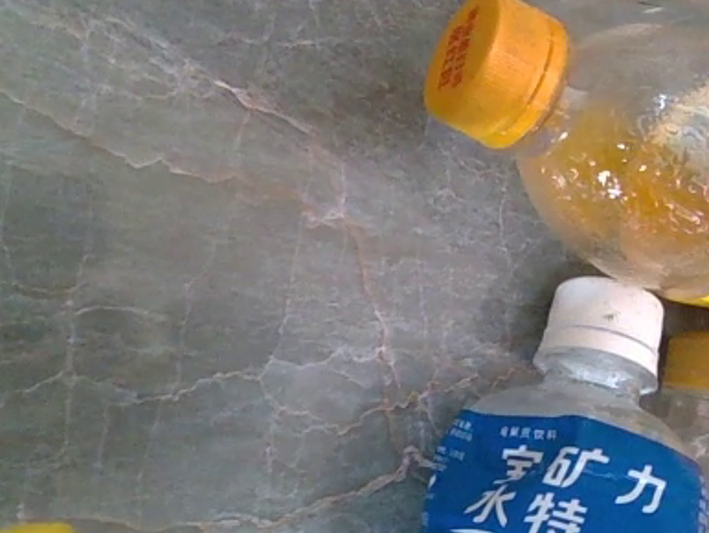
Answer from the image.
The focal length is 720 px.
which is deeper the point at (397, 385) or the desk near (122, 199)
The point at (397, 385) is the farther one.
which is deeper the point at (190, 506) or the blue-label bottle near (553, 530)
The point at (190, 506) is the farther one.
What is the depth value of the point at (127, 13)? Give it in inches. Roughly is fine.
Around 6 in.
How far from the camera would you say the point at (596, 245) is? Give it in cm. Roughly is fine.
Maybe 17 cm.
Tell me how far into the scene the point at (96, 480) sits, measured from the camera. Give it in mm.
Somewhere near 159 mm.
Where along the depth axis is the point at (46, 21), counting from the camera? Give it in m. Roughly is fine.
I'd estimate 0.15 m.
